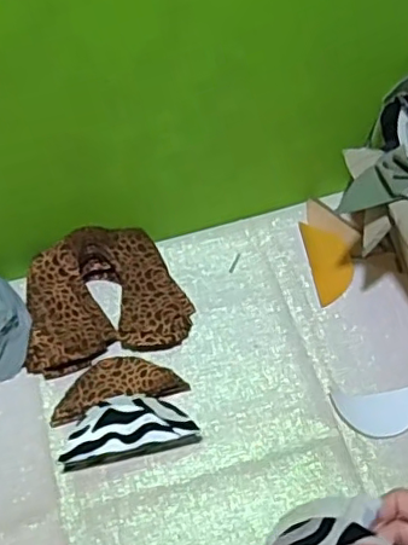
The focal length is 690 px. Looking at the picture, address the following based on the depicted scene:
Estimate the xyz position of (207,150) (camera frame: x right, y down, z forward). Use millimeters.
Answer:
(5, -114, 691)

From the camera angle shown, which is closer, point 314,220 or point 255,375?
point 255,375

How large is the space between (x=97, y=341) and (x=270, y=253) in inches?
8.19

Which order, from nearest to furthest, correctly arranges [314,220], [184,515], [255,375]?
1. [184,515]
2. [255,375]
3. [314,220]

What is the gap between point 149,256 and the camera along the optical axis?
731mm

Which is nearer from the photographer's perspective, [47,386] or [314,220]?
[47,386]

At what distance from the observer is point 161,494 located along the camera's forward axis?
59.7 centimetres

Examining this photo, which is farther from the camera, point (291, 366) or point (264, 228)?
point (264, 228)

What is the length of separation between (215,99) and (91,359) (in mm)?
271

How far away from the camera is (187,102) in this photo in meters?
0.649

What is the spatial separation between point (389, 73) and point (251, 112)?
133 mm

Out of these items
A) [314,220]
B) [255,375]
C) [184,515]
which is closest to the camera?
[184,515]

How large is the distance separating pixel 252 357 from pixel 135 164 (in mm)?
215

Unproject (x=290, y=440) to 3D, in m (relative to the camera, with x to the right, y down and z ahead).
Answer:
(0.080, 0.155, 0.620)

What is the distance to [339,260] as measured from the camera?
2.381 feet

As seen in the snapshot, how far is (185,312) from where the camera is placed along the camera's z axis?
0.701 meters

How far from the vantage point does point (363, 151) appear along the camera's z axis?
66.1 centimetres

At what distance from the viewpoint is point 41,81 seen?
605mm

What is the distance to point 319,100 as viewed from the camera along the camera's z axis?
67.2 centimetres

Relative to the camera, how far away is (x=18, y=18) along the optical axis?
1.855 feet

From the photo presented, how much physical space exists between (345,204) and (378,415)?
0.198m

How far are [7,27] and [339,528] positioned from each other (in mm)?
439

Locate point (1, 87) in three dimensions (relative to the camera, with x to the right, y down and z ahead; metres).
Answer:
(-0.159, -0.144, 0.601)
